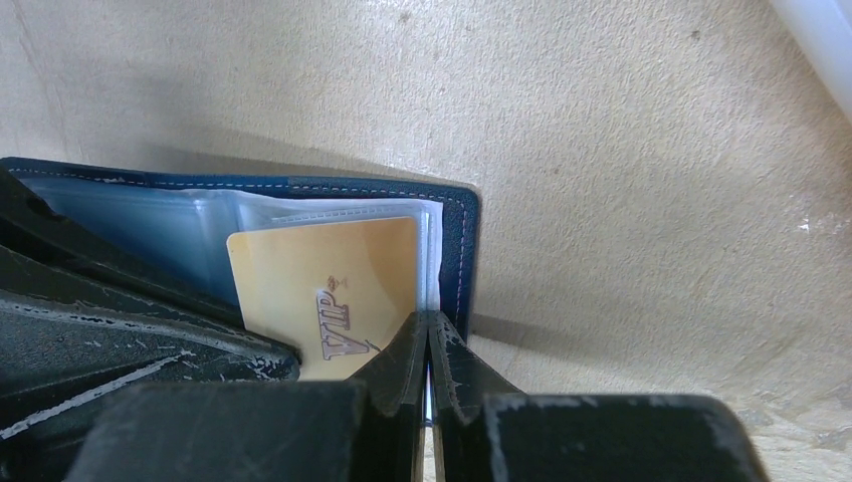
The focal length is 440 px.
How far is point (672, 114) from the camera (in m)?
0.101
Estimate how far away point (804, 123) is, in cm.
9.3
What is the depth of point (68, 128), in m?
0.180
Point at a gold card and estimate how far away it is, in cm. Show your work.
Location: (324, 275)
Opposite edges: (241, 309), (415, 294)
Apparent size = √((415 - 241)² + (309 - 294)²) = 175 px
Real size ≈ 5.5 cm
Depth = focal length × real size / apparent size = 440 × 5.5 / 175 = 13.8 cm
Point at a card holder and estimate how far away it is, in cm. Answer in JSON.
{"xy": [30, 170], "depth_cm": 13.8}
